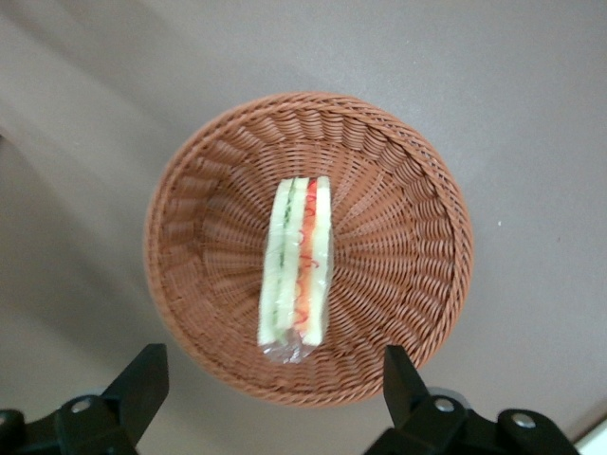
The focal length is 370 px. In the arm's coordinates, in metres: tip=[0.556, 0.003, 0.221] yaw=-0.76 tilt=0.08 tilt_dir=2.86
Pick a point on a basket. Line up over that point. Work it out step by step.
Basket: at (401, 222)
Spot straight below the gripper: (300, 268)
Error right in the picture ~ 0.093 m
Error up in the picture ~ 0.022 m
Picture right, in the arm's axes = (cos(yaw), sin(yaw)) = (cos(-0.76), sin(-0.76)) = (0.725, -0.689)
Picture up, in the arm's axes = (-sin(yaw), cos(yaw)) = (0.689, 0.725)
Move = error right * picture right + error up * picture up = 0.093 * (0.725, -0.689) + 0.022 * (0.689, 0.725) = (0.083, -0.048) m
New position = tip + move = (0.556, 0.003) + (0.083, -0.048) = (0.639, -0.045) m
Length of the move = sqrt(0.083**2 + (-0.048)**2) = 0.096 m
Lined up already (within 0.02 m)? 0.096 >= 0.02, so no
